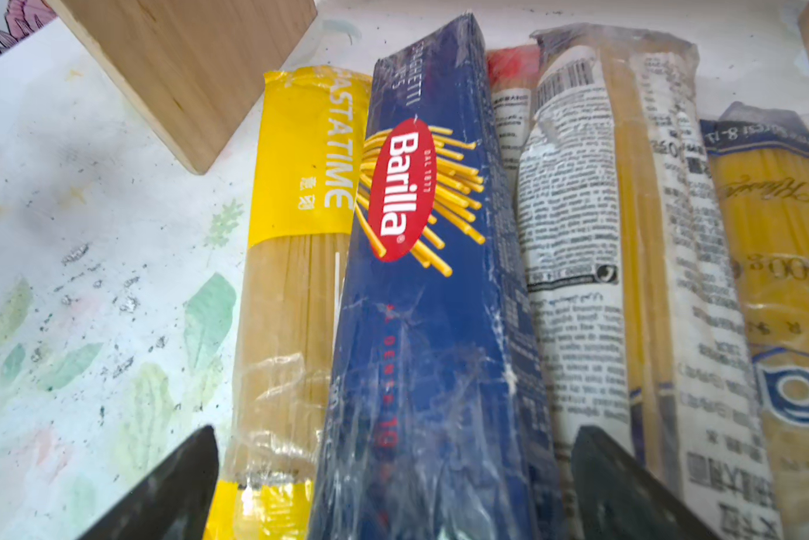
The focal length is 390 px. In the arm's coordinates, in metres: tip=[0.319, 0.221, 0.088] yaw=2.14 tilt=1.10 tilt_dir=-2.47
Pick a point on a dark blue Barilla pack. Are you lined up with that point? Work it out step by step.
Dark blue Barilla pack: at (435, 471)
Spot straight below the gripper: (401, 458)
Error right in the picture ≈ 0.009 m
Error up in the picture ≈ -0.003 m
Picture right, in the arm's axes = (cos(yaw), sin(yaw)) = (cos(2.14), sin(2.14)) = (-0.539, 0.842)
Picture up, in the arm's axes = (-sin(yaw), cos(yaw)) = (-0.842, -0.539)
Move = error right × picture right + error up × picture up = 0.009 × (-0.539, 0.842) + (-0.003) × (-0.842, -0.539) = (-0.002, 0.009) m
Target = tip + move = (0.319, 0.221) + (-0.002, 0.009) = (0.317, 0.230) m
Length of the move = √((-0.002)² + 0.009²) = 0.009 m
Lined up (within 0.02 m)? 0.009 < 0.02, so yes
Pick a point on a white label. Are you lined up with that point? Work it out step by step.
White label: at (568, 212)
Spot straight below the gripper: (401, 458)
Error right in the picture ≈ 0.063 m
Error up in the picture ≈ 0.076 m
Picture right, in the arm's axes = (cos(yaw), sin(yaw)) = (cos(2.14), sin(2.14)) = (-0.539, 0.842)
Picture up, in the arm's axes = (-sin(yaw), cos(yaw)) = (-0.842, -0.539)
Move = error right × picture right + error up × picture up = 0.063 × (-0.539, 0.842) + 0.076 × (-0.842, -0.539) = (-0.098, 0.012) m
Target = tip + move = (0.319, 0.221) + (-0.098, 0.012) = (0.221, 0.233) m
Length of the move = √((-0.098)² + 0.012²) = 0.099 m
Lined up (within 0.02 m)? 0.099 ≥ 0.02, so no
